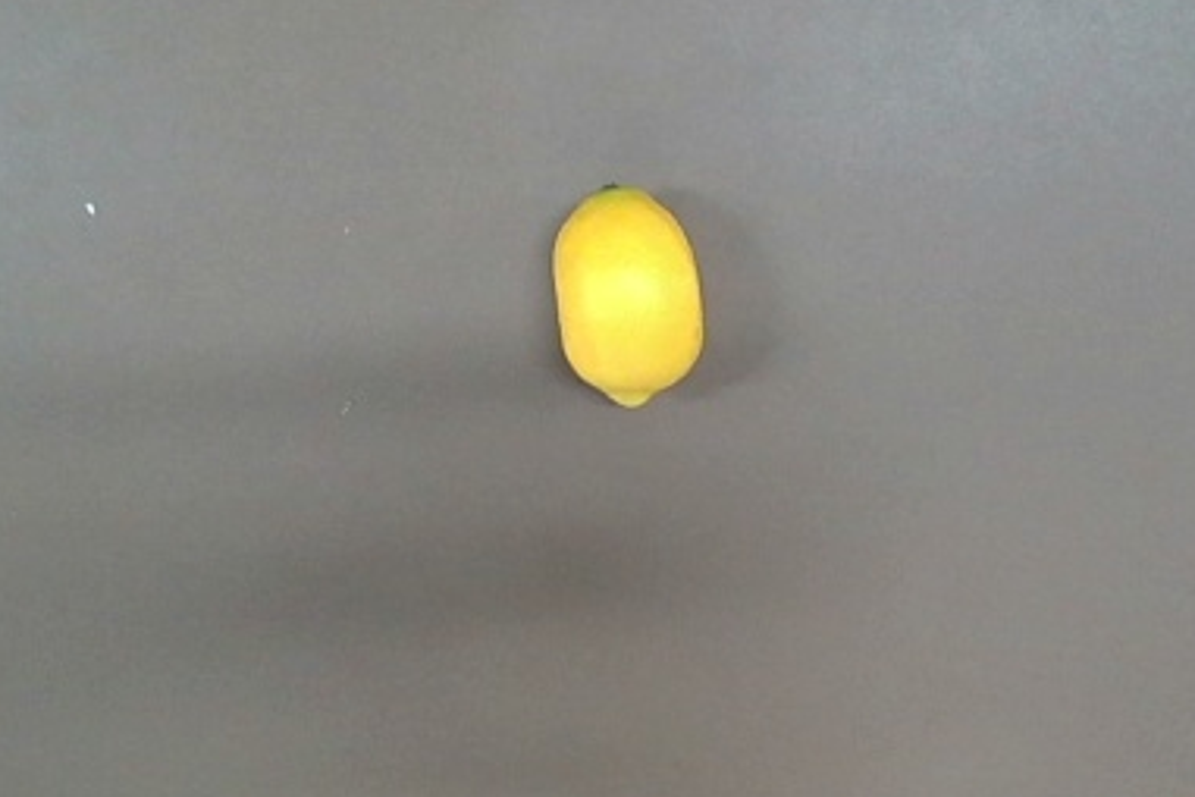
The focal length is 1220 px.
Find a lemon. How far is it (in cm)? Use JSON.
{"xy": [628, 283], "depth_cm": 49.1}
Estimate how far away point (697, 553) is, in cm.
57.3
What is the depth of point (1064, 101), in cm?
52.5
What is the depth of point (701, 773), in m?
0.595
